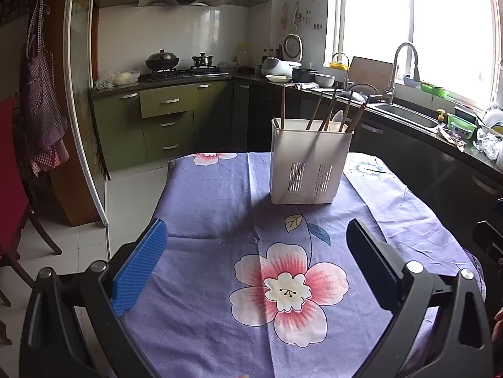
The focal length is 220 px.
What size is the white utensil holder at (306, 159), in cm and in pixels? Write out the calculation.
Actual size: about 16.1 cm
Edges: (309, 203), (312, 122)
Size in the image = sqrt((312 - 309)^2 + (203 - 122)^2) = 81 px
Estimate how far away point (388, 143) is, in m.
0.867
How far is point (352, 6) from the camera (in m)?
1.402
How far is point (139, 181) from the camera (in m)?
1.693
